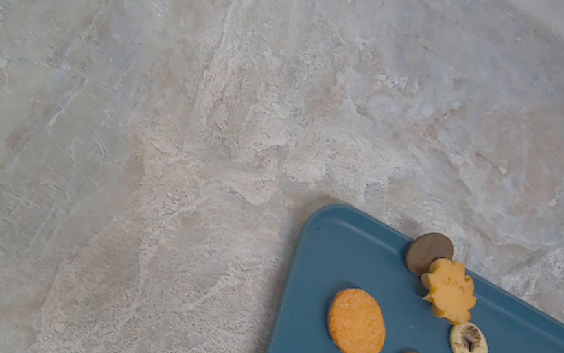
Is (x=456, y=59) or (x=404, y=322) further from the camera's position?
(x=456, y=59)

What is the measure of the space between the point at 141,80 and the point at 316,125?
5.14 inches

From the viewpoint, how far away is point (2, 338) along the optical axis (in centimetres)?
18.8

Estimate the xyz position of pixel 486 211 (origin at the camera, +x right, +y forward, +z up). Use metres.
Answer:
(0.151, 0.398, -0.031)

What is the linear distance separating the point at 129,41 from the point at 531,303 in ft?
1.144

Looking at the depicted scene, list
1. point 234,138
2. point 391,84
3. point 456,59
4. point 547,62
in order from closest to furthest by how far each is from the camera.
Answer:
point 234,138
point 391,84
point 456,59
point 547,62

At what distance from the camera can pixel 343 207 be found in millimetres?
315

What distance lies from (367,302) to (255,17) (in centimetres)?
21.0

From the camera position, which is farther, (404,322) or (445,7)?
(445,7)

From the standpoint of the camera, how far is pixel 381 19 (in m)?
0.424

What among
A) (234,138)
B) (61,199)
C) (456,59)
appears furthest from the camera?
(456,59)

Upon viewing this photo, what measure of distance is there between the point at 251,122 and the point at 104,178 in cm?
11.2

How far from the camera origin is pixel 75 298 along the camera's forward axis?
0.214m

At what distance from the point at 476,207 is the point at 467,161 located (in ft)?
0.118

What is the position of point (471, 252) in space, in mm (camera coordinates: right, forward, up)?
(136, 375, -58)

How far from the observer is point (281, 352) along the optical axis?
0.262 m

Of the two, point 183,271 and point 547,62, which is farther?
point 547,62

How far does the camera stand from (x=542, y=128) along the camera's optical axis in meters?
0.469

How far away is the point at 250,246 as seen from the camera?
282 mm

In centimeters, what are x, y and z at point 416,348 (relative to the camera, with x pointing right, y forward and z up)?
(8.8, 31.4, -11.1)

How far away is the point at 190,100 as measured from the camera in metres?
0.302

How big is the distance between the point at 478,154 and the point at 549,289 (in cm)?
11.2

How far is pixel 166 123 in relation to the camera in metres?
0.286
